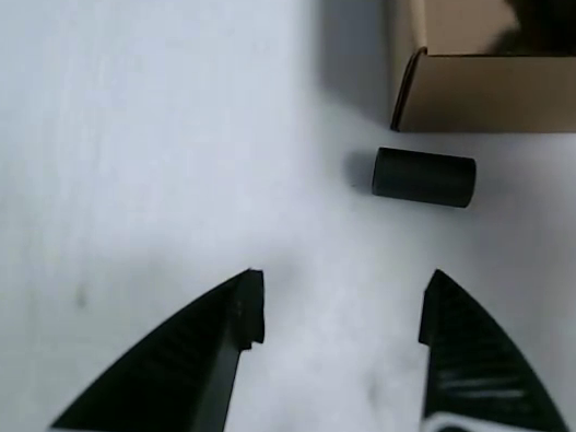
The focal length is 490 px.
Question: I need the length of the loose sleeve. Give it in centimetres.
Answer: About 3.6 cm.

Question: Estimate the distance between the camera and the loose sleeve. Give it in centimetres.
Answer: About 17.8 cm.

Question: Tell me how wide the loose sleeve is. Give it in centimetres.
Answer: About 1.8 cm.

